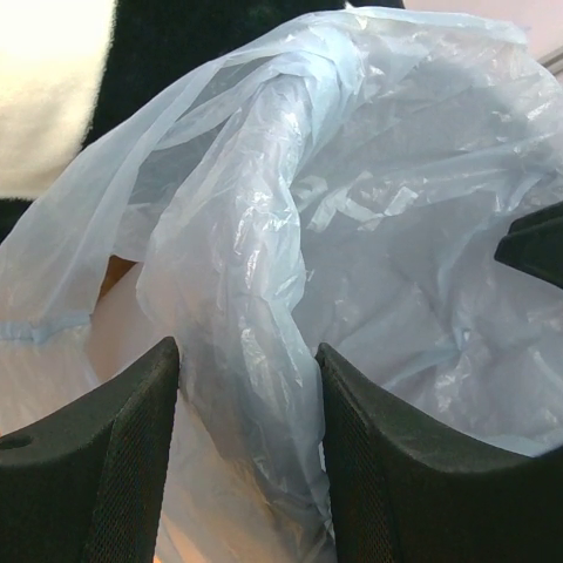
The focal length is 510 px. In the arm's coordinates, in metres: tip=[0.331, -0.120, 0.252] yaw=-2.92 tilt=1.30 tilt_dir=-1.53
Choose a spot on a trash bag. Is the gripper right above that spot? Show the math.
Trash bag: pixel (314, 184)
Where the gripper would land: (41, 420)
Offset right in the picture ≈ 0.078 m
Offset up in the picture ≈ 0.115 m
Picture right, in the arm's axes = (cos(yaw), sin(yaw)) = (cos(-2.92), sin(-2.92)) = (-0.976, -0.220)
Picture up, in the arm's axes = (-sin(yaw), cos(yaw)) = (0.220, -0.976)
Move = offset right · picture right + offset up · picture up = 0.078 · (-0.976, -0.220) + 0.115 · (0.220, -0.976) = (-0.051, -0.129) m
Goal = tip + move = (0.331, -0.120) + (-0.051, -0.129) = (0.280, -0.249) m
Distance to move = √((-0.051)² + (-0.129)²) = 0.139 m
Lined up (within 0.02 m)? 0.139 ≥ 0.02, so no
